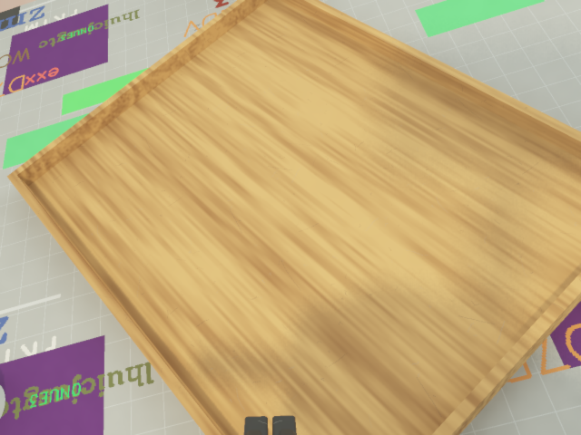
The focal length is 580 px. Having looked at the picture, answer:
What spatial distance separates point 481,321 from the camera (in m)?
0.248

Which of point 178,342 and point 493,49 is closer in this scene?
point 178,342

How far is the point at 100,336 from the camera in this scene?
0.959 ft

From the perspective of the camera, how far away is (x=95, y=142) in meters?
0.366

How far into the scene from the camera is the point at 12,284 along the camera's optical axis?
32.4 cm

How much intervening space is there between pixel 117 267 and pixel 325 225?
113 mm

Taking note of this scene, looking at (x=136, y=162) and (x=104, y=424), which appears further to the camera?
(x=136, y=162)

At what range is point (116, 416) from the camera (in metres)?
0.267

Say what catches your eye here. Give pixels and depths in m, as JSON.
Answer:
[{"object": "tray", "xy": [319, 224], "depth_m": 0.294}]

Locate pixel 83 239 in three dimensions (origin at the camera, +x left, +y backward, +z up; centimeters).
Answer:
(11.6, -32.6, -1.2)

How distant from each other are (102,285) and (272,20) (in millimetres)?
211

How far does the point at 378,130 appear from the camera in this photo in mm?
318

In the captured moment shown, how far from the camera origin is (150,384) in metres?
0.272

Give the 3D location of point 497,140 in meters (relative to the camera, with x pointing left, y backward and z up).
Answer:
(-0.105, -0.295, 0.039)

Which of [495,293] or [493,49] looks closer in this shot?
[495,293]

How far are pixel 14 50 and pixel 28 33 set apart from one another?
0.061 ft

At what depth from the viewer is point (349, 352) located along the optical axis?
254 mm
